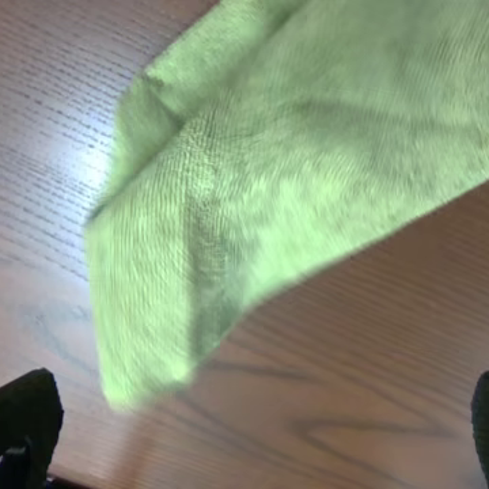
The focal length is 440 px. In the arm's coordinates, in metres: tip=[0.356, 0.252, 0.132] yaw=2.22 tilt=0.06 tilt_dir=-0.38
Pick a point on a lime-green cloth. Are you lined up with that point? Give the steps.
Lime-green cloth: at (325, 113)
Going straight down, the gripper lands at: (273, 210)
Gap right in the picture ≈ 0.021 m
Gap up in the picture ≈ 0.041 m
Picture right, in the arm's axes = (cos(yaw), sin(yaw)) = (cos(2.22), sin(2.22)) = (-0.605, 0.797)
Picture up, in the arm's axes = (-sin(yaw), cos(yaw)) = (-0.797, -0.605)
Move = gap right * picture right + gap up * picture up = 0.021 * (-0.605, 0.797) + 0.041 * (-0.797, -0.605) = (-0.045, -0.008) m
Goal = tip + move = (0.356, 0.252) + (-0.045, -0.008) = (0.311, 0.244) m
Distance to move = sqrt((-0.045)^2 + (-0.008)^2) = 0.046 m
Lined up (within 0.02 m)? 0.046 >= 0.02, so no
